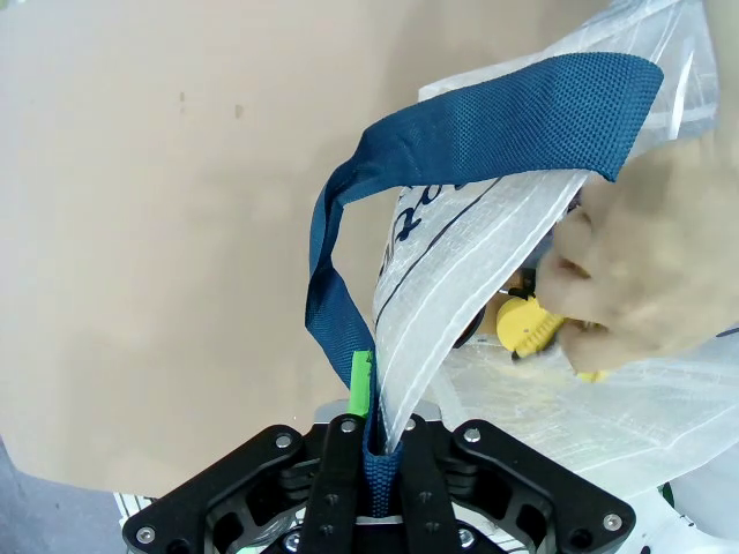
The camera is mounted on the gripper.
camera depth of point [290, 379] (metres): 0.39
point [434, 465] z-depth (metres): 0.10
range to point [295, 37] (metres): 0.34
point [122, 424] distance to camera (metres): 0.38
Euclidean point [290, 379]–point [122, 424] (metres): 0.20
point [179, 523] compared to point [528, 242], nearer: point [179, 523]
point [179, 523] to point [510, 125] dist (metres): 0.14
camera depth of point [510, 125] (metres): 0.12
